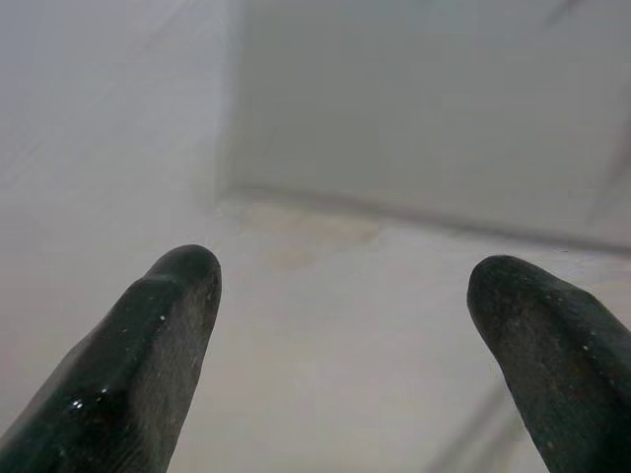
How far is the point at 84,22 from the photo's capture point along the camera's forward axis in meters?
0.187

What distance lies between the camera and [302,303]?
0.272 m

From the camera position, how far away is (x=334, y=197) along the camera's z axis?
0.766ft

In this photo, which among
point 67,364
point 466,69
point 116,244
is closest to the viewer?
point 67,364

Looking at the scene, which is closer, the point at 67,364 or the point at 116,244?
the point at 67,364

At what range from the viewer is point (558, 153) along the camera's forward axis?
22.2cm

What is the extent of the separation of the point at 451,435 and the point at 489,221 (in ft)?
0.682

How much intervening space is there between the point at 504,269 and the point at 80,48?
0.691ft

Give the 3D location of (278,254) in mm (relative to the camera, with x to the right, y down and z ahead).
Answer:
(-27, 12, 253)

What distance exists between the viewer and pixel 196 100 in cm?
20.6

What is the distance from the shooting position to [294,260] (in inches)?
10.06

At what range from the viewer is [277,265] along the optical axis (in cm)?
25.7

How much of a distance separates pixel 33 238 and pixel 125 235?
57 millimetres

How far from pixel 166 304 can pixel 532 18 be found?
207 millimetres

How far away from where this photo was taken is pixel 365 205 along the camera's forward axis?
9.31 inches

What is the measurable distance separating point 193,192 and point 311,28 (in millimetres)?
108

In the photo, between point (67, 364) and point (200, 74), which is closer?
point (67, 364)

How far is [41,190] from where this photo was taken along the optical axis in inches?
9.03

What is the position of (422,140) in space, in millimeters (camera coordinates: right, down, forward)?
(54, -51, 216)

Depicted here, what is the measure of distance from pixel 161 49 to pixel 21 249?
15.6 centimetres

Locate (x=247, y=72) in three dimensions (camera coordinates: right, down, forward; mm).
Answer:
(-36, -80, 199)

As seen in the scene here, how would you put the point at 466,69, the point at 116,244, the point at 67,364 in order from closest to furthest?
the point at 67,364, the point at 466,69, the point at 116,244
